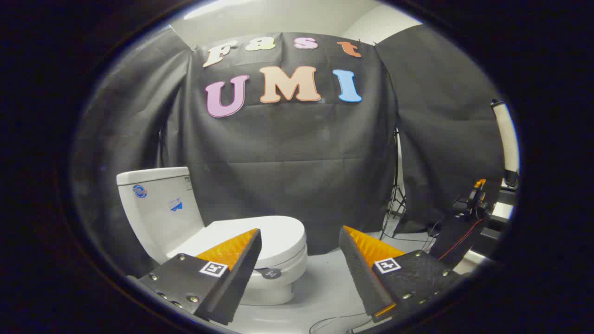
(1) How far back from the lens is the tripod seen at [395, 195]?
Solution: 95.1 cm
(2) depth of the point at [361, 69]
Solution: 81.8 cm
(3) How far from the point at [298, 179] is the point at [295, 80]?
Solution: 69.0 cm
(4) What distance is the point at [298, 179] from the camera at?
Solution: 83.2 cm
(5) Let me know the depth of the point at [345, 125].
Solution: 82.8 cm
(6) From the camera's point of view, is the point at [325, 268] more than 39 cm away?
Solution: Yes
(7) Straight-line distance, the point at [397, 221] to the tripod seen at [395, 195]?
Solution: 32.9 cm
